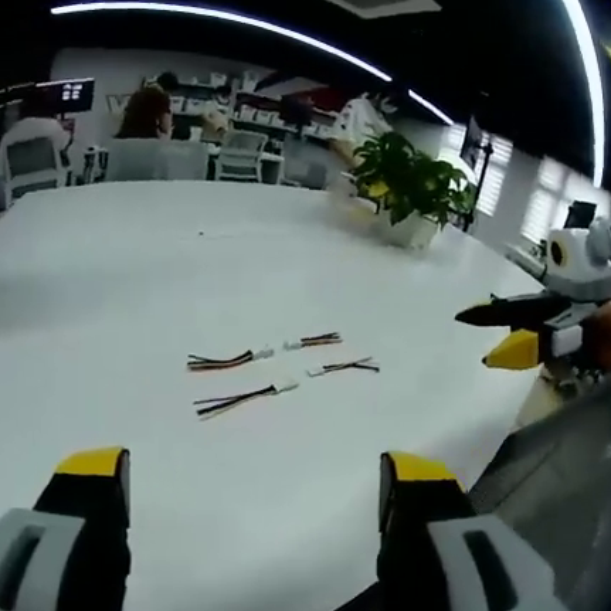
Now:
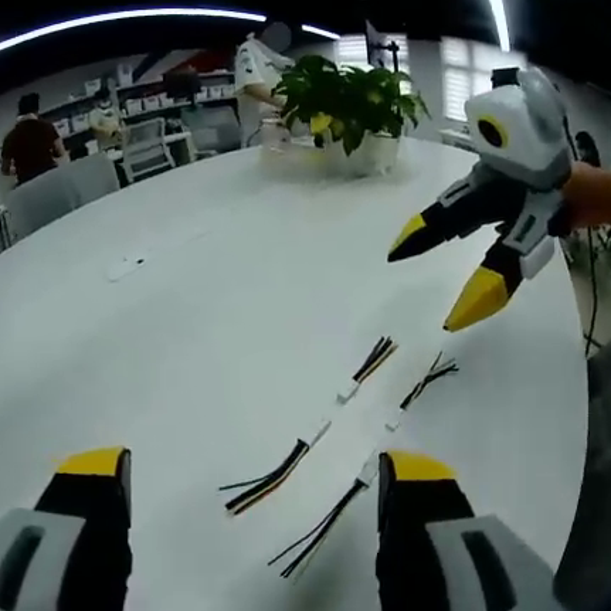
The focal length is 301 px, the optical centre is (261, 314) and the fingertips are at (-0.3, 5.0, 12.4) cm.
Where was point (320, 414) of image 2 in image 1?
[270, 347]
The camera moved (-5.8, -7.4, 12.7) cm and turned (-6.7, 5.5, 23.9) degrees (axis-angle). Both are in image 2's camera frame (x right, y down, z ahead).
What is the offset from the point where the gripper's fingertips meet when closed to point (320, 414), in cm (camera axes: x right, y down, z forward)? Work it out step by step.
Match in image 1: (270, 347)
Lens distortion: small
Corrected for the turn = (270, 347) rotated by (6.7, -5.5, -23.9) degrees = (247, 312)
Parallax in y = 312 − 414 = -102 px
Pixels from centre = 312 − 314 = -2 px
Depth = (focal length × move down − pixels from centre × move ahead) / parallax = (301 × (-7.4) − (-2) × 12.7) / (-102) = (-2227.4 − (-25.4)) / (-102) = -2202 / (-102) = 21.6 cm
Right of the camera ≈ 4.5 cm
Down from the camera ≈ 7.6 cm
Offset = (right, down, depth) − fingertips = (4.5, 7.6, 21.6) − (-0.3, 5.0, 12.4) = (4.8, 2.6, 9.2) cm
Between the fingers? no
